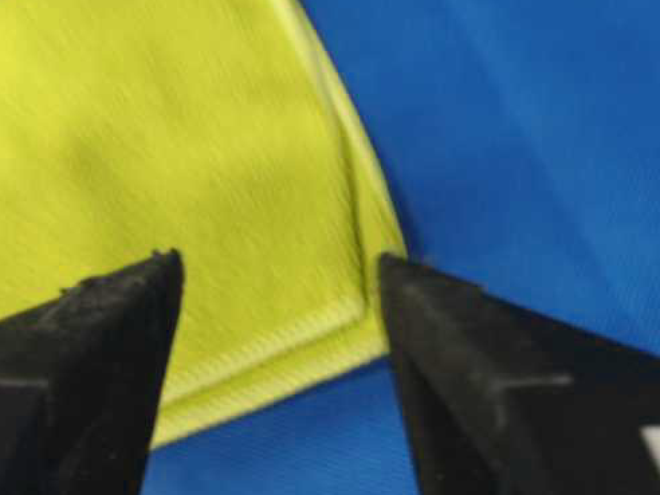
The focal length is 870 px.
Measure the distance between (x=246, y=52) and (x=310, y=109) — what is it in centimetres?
2.9

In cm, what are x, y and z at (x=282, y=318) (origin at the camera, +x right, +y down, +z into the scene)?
(-1.4, 2.0, 24.7)

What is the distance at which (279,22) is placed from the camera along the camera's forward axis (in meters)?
0.277

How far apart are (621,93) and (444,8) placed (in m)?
0.066

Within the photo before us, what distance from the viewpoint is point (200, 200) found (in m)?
0.260

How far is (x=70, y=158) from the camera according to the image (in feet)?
0.868

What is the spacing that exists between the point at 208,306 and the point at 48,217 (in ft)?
0.187

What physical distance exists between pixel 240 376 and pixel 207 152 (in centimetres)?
7.0

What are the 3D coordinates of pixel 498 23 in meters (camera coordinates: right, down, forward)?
(0.054, -0.072, 0.281)

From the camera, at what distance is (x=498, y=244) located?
0.868 feet

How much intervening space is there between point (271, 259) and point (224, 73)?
0.064 m

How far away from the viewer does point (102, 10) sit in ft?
0.917

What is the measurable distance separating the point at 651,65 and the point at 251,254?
5.24 inches

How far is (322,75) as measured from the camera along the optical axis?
274 mm

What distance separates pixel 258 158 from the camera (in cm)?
26.4

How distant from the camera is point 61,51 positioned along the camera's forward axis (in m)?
0.274

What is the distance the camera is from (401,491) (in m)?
0.241

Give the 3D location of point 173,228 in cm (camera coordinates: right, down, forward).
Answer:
(-4.7, -0.6, 25.8)
